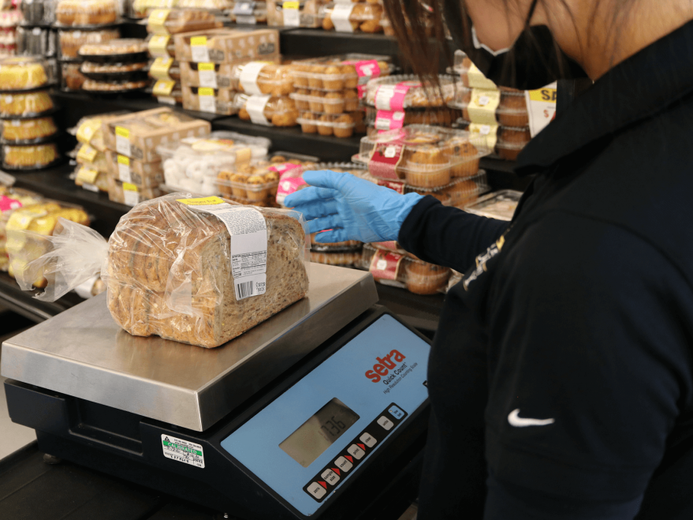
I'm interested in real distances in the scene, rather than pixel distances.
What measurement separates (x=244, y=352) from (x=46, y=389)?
31 cm

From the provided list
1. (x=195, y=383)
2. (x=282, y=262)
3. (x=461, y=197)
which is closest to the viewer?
(x=195, y=383)

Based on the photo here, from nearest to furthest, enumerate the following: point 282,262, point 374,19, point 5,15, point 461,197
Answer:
point 282,262
point 461,197
point 374,19
point 5,15

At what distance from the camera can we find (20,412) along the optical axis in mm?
1022

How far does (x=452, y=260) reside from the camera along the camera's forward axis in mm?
1139

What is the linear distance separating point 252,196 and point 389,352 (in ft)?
4.34

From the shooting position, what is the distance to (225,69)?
2.82m

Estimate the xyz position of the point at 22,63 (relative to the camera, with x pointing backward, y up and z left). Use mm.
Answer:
(-3258, 972, 1603)

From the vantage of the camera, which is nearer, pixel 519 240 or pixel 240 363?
pixel 519 240

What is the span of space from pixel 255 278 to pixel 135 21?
9.68ft

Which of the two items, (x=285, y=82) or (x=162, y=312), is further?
(x=285, y=82)

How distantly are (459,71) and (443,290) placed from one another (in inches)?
29.6

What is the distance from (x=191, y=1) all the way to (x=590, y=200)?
3151 millimetres

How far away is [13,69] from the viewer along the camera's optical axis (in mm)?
3228

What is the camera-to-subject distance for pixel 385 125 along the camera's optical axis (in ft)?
7.33

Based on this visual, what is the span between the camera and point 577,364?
18.2 inches

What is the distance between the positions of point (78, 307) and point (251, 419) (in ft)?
1.51

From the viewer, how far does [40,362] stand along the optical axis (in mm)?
991

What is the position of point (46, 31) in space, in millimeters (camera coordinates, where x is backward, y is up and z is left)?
(-3491, 1210, 1589)

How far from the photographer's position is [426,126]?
7.15ft

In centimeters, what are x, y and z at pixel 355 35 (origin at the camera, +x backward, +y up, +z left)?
(-267, 92, -4)

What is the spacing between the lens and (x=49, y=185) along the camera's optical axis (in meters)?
3.12

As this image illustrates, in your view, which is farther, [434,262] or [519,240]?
[434,262]
